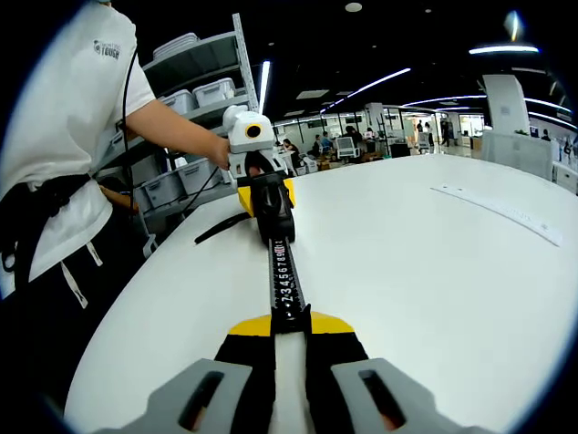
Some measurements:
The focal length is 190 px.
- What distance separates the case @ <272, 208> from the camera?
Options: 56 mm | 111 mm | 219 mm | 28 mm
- 219 mm
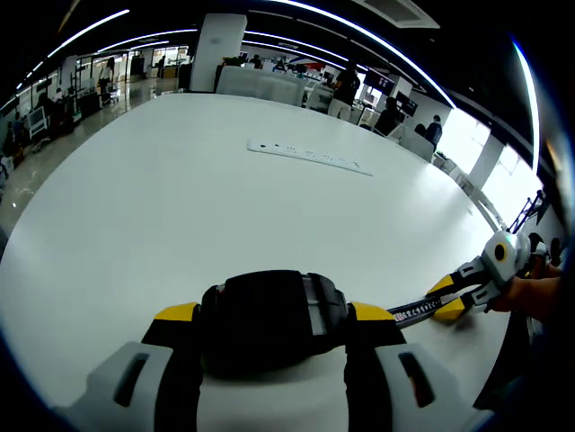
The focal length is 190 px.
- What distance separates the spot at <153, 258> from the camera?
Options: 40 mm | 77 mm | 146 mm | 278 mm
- 146 mm
